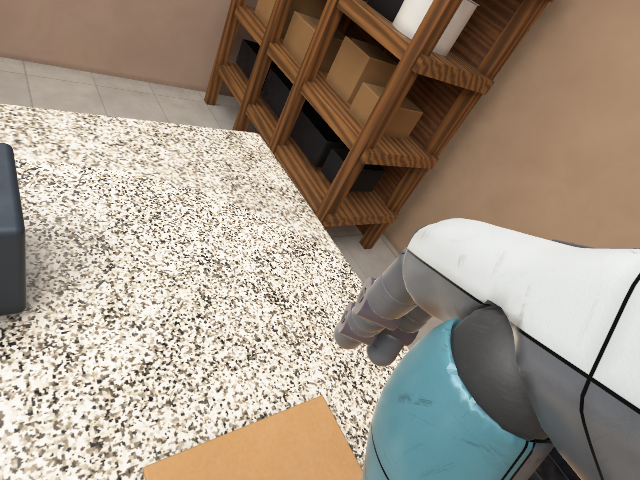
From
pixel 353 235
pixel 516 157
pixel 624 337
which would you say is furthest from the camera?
pixel 353 235

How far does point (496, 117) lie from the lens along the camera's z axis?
2195mm

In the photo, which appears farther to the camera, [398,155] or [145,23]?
[145,23]

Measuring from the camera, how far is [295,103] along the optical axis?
2.282 meters

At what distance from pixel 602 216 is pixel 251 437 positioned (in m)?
1.993

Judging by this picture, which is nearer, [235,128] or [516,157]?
[516,157]

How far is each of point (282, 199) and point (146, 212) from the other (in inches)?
10.68

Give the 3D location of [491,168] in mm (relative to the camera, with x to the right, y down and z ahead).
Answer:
(954, -398, 2236)

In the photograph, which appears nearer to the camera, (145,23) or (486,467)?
(486,467)

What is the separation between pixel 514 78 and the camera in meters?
2.108

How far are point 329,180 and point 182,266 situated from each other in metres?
1.808

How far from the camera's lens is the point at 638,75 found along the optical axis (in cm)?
171.1

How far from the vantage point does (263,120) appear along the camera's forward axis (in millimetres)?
2601

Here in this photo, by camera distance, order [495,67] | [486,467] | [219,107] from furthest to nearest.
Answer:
1. [219,107]
2. [495,67]
3. [486,467]

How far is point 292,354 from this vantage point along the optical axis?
553mm

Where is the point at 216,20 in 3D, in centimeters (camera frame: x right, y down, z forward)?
(-75.2, -159.5, 292.1)

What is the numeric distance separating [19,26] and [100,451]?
2956 mm

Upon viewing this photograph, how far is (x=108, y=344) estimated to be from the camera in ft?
1.496

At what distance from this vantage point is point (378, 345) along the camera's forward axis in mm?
246

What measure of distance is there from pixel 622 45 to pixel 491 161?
0.731m

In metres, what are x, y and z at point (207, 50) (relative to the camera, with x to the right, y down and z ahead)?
(-0.853, -1.436, 3.048)

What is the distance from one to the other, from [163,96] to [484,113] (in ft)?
7.258

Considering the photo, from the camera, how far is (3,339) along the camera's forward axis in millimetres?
414
